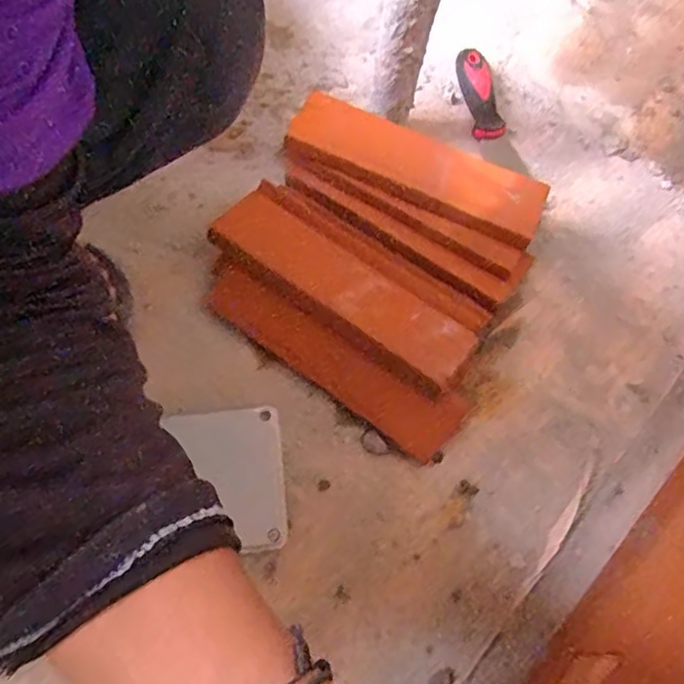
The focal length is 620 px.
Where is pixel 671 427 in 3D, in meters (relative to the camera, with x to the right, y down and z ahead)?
(0.285, 0.074, 0.539)

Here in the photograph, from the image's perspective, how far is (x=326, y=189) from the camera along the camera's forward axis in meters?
0.57

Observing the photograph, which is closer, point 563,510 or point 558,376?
point 563,510

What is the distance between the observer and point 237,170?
630mm

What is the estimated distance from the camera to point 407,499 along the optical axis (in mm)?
502

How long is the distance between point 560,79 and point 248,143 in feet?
1.21

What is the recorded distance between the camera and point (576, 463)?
20.58 inches

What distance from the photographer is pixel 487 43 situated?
28.77 inches

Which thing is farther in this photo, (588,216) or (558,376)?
(588,216)

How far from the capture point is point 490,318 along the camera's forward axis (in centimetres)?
54.4

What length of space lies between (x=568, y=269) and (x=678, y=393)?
0.15m

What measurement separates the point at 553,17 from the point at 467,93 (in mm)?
193

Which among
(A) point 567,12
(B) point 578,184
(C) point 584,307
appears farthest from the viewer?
(A) point 567,12

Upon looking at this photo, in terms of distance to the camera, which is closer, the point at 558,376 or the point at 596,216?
the point at 558,376

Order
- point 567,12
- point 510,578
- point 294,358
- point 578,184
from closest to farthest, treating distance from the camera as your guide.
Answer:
1. point 510,578
2. point 294,358
3. point 578,184
4. point 567,12

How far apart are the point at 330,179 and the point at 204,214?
0.13 meters

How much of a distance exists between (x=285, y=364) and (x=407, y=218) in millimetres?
170

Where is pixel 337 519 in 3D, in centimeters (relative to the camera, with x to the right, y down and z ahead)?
(-0.3, 14.2, 49.6)

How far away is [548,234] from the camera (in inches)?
24.68

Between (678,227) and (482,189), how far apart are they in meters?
0.25

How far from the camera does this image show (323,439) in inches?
20.42

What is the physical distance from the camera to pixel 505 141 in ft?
2.19

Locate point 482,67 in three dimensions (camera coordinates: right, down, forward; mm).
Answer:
(151, -295, 670)
